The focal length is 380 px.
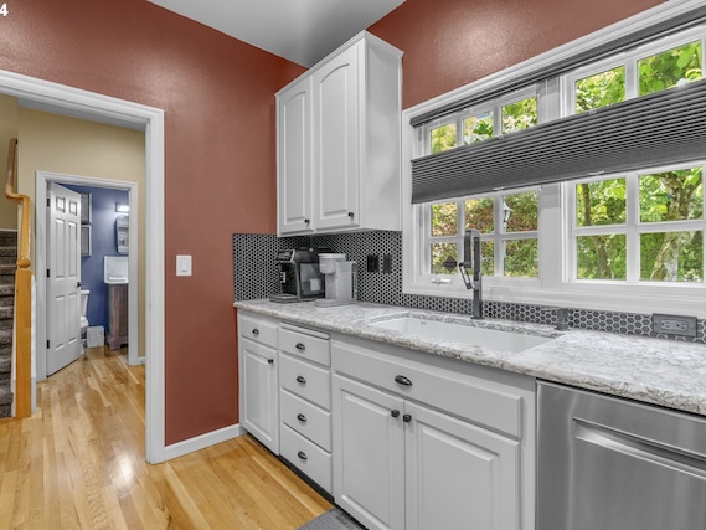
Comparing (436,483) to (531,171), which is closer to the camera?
(436,483)

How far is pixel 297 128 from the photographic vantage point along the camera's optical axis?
101 inches

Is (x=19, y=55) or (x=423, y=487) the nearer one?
(x=423, y=487)

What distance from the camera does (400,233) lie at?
7.73 ft

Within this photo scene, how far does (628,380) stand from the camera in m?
0.93

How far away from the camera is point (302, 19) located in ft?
8.03

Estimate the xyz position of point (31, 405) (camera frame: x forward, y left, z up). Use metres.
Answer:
(2.97, 2.54, -1.11)

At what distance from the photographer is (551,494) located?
1.05m

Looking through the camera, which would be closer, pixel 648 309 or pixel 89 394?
pixel 648 309

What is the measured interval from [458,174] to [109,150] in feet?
13.0

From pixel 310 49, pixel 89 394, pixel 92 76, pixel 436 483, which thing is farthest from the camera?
pixel 89 394

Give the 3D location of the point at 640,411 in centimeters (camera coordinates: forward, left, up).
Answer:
(89, -67, -34)

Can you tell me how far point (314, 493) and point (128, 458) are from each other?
1.22 m

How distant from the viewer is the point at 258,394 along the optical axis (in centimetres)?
240

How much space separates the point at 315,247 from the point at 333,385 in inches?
54.0

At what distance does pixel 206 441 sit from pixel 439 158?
2.28m

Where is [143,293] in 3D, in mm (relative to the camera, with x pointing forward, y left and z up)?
(4242, 2361, -321)

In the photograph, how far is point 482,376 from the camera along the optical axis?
1.22 metres

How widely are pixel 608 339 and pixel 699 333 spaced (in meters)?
0.27

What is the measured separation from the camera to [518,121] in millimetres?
1922

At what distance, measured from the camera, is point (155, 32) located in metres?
2.30

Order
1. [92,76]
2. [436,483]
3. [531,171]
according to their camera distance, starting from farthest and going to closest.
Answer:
[92,76] > [531,171] > [436,483]

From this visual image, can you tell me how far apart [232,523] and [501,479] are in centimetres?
130
